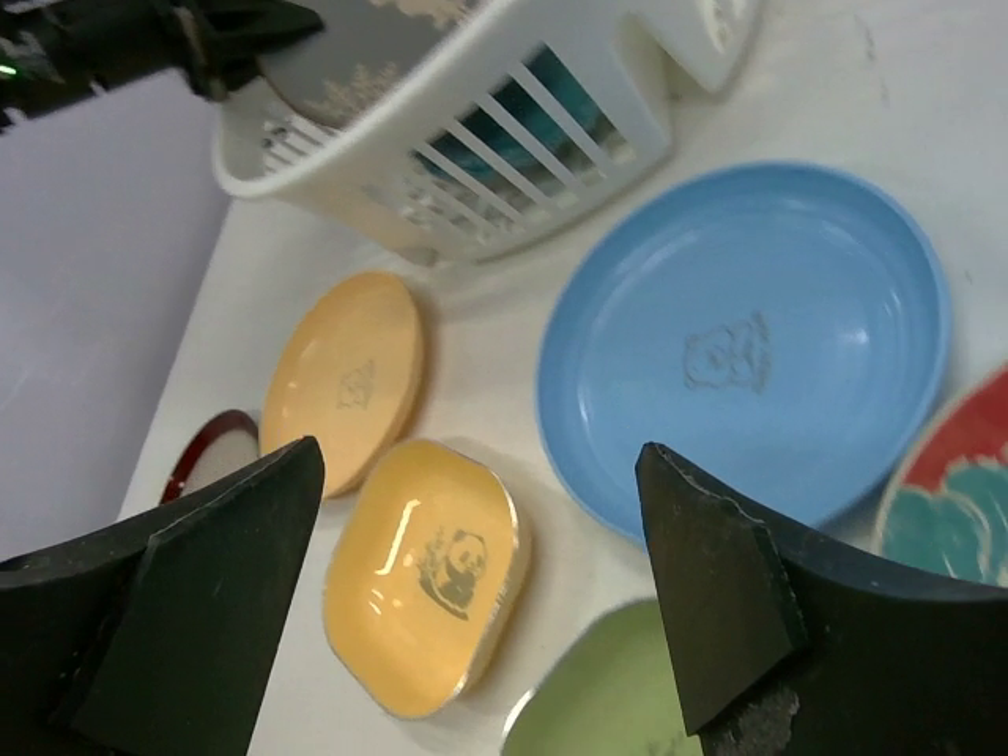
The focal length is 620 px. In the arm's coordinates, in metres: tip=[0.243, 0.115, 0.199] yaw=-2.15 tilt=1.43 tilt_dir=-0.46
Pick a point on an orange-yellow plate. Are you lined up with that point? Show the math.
Orange-yellow plate: pixel (429, 566)
Spot straight below the gripper: (748, 575)
Gap right in the picture ≈ -0.200 m
Gap up in the picture ≈ 0.030 m
Picture right, in the arm's axes = (cos(yaw), sin(yaw)) = (cos(-2.15), sin(-2.15)) = (-0.547, -0.837)
Picture up, in the arm's axes = (-sin(yaw), cos(yaw)) = (0.837, -0.547)
Move = gap right * picture right + gap up * picture up = -0.200 * (-0.547, -0.837) + 0.030 * (0.837, -0.547) = (0.135, 0.151) m
Target = tip + move = (0.243, 0.115) + (0.135, 0.151) = (0.378, 0.266) m
Distance to move = sqrt(0.135^2 + 0.151^2) = 0.203 m
Lined up (within 0.02 m)? 0.203 >= 0.02, so no
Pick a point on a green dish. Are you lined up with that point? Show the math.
Green dish: pixel (607, 701)
Spot straight below the gripper: (748, 575)
Gap right in the picture ≈ -0.074 m
Gap up in the picture ≈ -0.050 m
Picture right, in the arm's axes = (cos(yaw), sin(yaw)) = (cos(-2.15), sin(-2.15)) = (-0.547, -0.837)
Picture up, in the arm's axes = (-sin(yaw), cos(yaw)) = (0.837, -0.547)
Move = gap right * picture right + gap up * picture up = -0.074 * (-0.547, -0.837) + (-0.050) * (0.837, -0.547) = (-0.001, 0.089) m
Target = tip + move = (0.243, 0.115) + (-0.001, 0.089) = (0.242, 0.204) m
Distance to move = sqrt((-0.001)^2 + 0.089^2) = 0.089 m
Lined up (within 0.02 m)? 0.089 >= 0.02, so no
